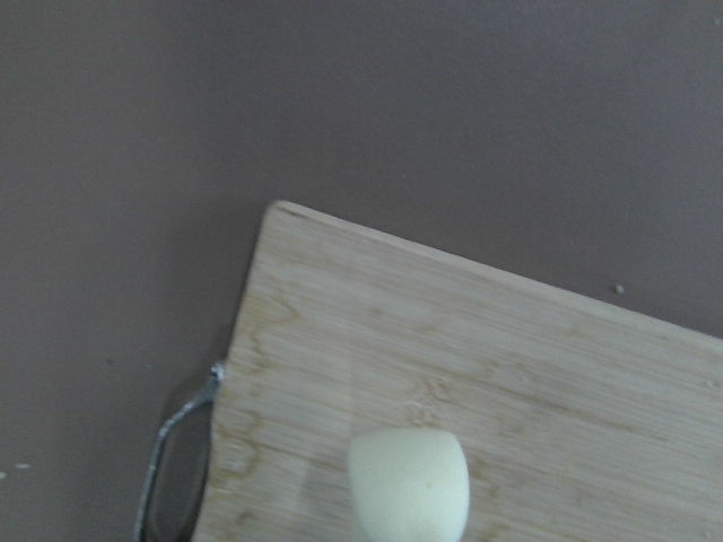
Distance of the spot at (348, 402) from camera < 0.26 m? Yes.
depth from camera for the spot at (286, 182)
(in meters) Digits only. 0.191
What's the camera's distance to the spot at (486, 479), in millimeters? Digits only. 190
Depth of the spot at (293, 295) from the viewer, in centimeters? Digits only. 17.9
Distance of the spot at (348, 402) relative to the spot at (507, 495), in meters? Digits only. 0.068
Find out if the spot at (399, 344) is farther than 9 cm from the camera Yes.
